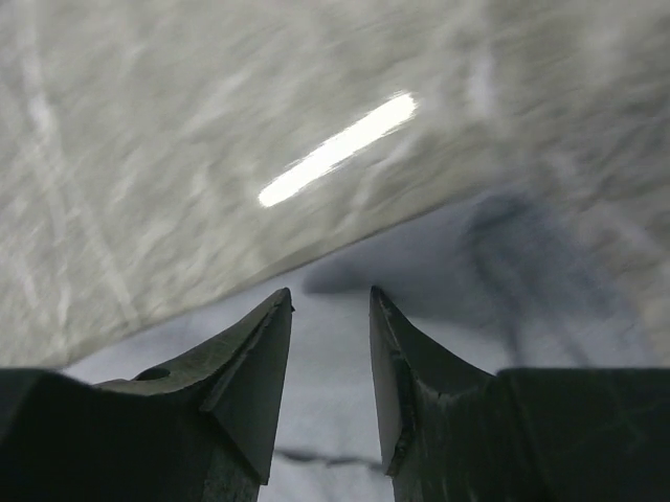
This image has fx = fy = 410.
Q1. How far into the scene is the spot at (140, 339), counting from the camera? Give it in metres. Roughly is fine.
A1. 0.25 metres from the camera.

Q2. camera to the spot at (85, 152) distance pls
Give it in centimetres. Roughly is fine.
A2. It's about 21 centimetres away.

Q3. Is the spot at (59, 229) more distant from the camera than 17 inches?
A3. No.

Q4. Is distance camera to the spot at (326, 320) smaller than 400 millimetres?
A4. Yes.

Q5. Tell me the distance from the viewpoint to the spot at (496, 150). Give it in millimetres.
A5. About 126 millimetres from the camera.

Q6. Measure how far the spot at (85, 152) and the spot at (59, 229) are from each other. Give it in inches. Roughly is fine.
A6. Somewhere around 3 inches.

